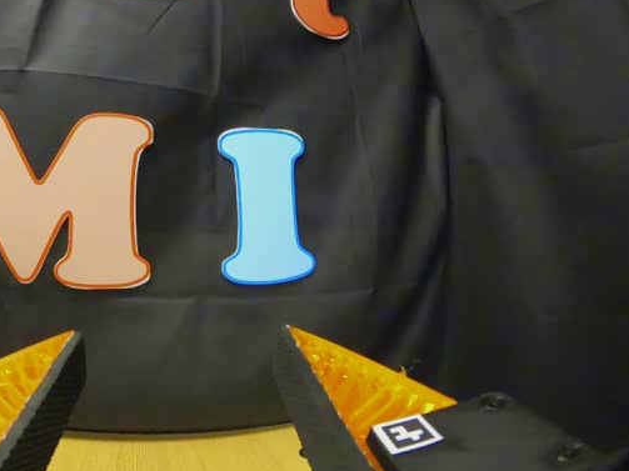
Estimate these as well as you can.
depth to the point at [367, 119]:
31.5 in
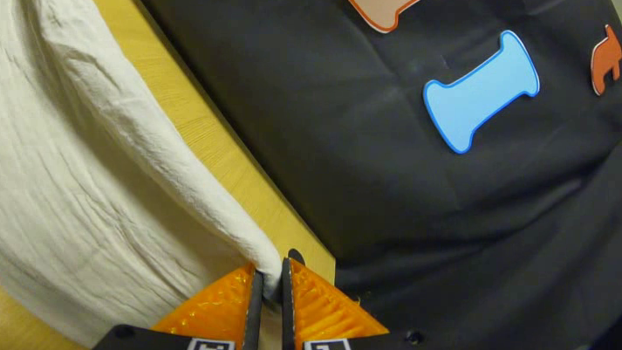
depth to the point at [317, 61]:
16.5 in
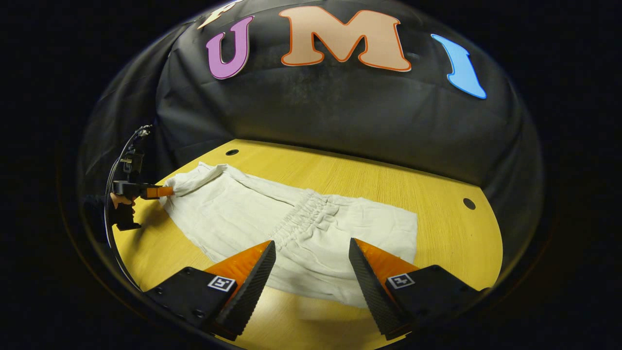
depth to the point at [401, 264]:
3.4 in
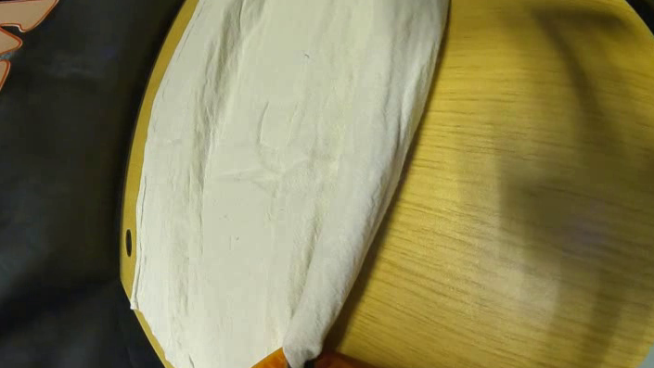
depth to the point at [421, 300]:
3.8 in
